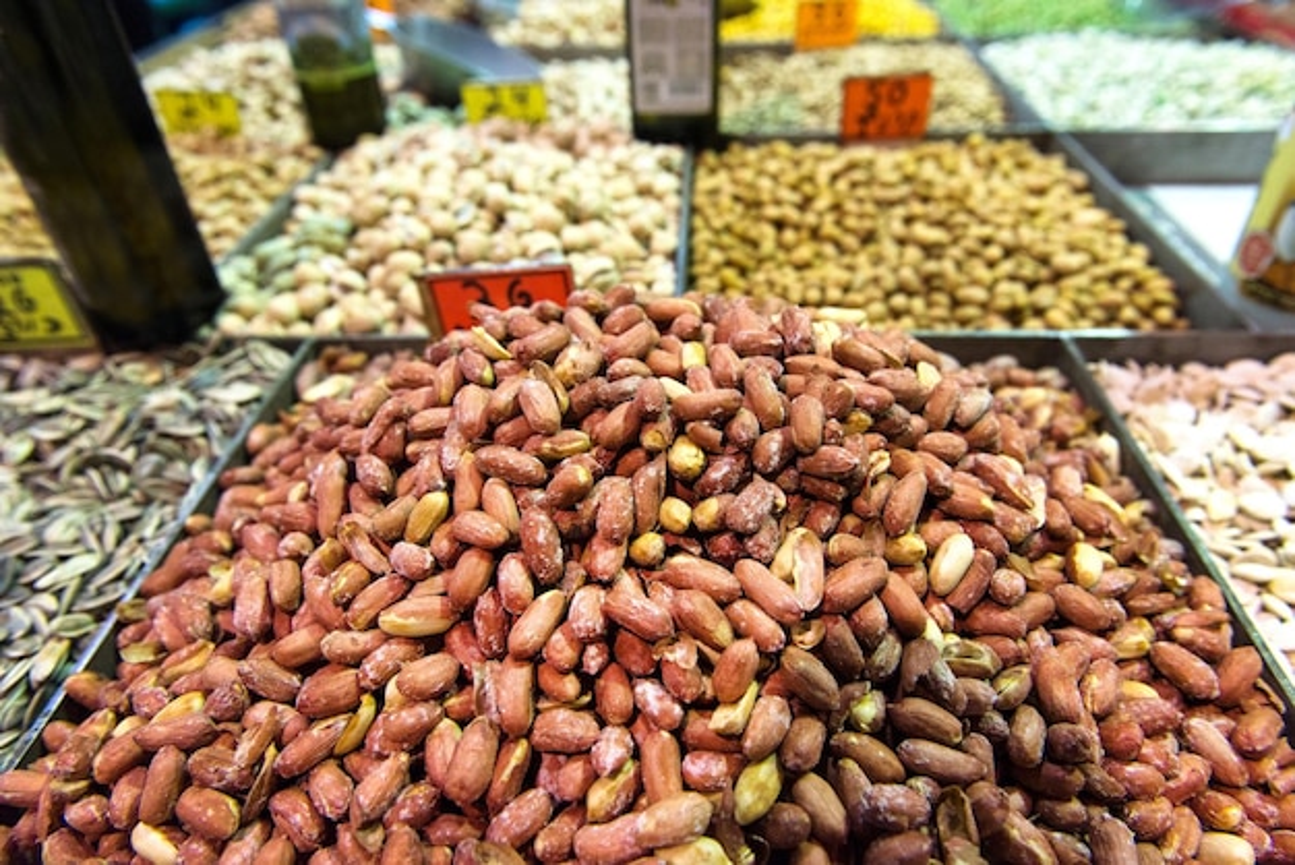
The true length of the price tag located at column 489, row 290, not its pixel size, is 7 cm.
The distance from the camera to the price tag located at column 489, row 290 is 47 cm.
